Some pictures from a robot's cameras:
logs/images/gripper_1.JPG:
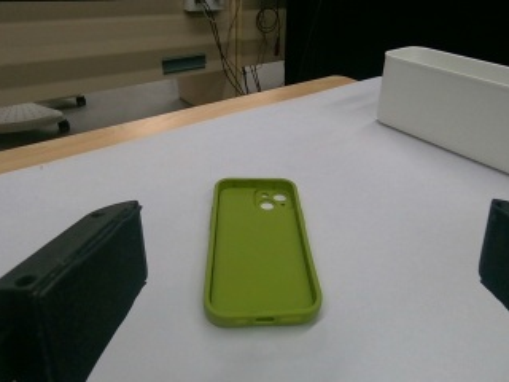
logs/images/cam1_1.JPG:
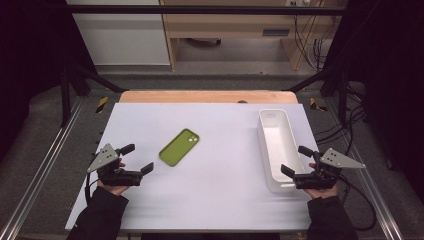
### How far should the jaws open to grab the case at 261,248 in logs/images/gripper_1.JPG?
The width of the case at 261,248 in logs/images/gripper_1.JPG is 0.075 m.

